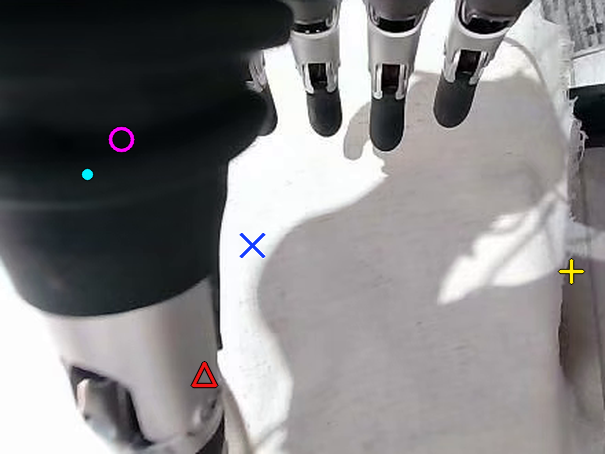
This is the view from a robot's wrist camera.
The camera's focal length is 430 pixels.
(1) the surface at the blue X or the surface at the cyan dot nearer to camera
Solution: The surface at the cyan dot.
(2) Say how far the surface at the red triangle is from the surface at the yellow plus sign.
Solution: 60.1 cm.
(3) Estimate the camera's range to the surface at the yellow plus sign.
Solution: 58.1 cm.
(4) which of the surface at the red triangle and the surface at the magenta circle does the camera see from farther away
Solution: The surface at the red triangle.
